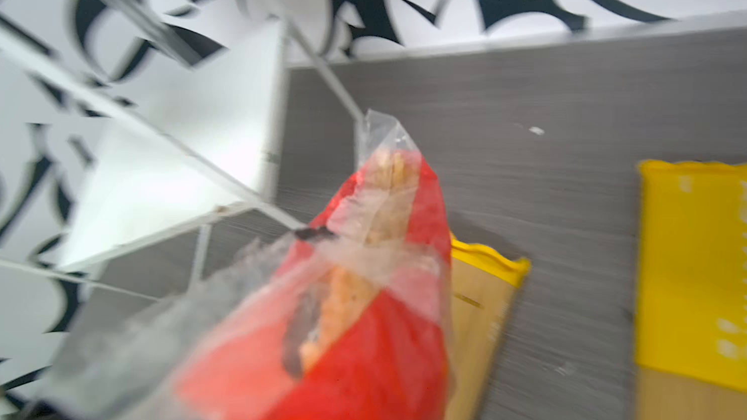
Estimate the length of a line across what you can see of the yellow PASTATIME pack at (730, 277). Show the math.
True size ≈ 14.2 cm
Edges: (727, 165), (733, 388)
Size in the image = √((733 - 727)² + (388 - 165)²) = 223 px
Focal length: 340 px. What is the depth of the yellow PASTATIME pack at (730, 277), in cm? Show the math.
Distance from the camera = focal length · true size / size in the image = 340 · 14.2 / 223 = 21.7 cm
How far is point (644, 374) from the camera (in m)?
0.230
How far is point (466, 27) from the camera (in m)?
0.446
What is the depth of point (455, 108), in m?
0.407
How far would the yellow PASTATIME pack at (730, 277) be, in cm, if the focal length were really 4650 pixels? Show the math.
Distance from the camera = focal length · true size / size in the image = 4650 · 14.2 / 223 = 296.1 cm
